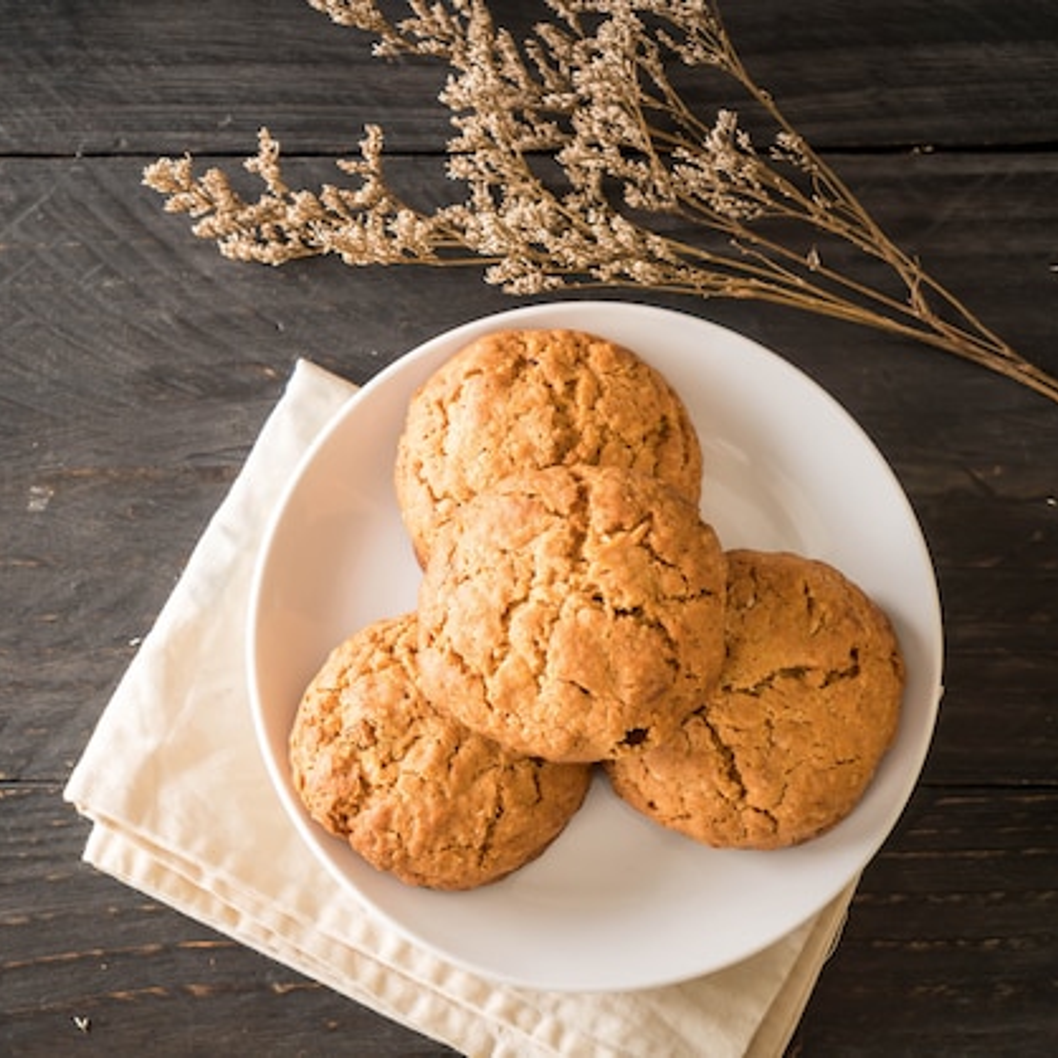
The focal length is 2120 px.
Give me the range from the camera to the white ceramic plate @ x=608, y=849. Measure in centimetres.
56.3 cm.
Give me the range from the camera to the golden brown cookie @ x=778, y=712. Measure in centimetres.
52.7 cm.
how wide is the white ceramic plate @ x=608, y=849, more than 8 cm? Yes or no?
yes
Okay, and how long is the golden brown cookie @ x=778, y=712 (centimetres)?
About 7.4 cm.
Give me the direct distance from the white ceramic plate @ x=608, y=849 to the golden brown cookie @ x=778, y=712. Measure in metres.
~0.065 m
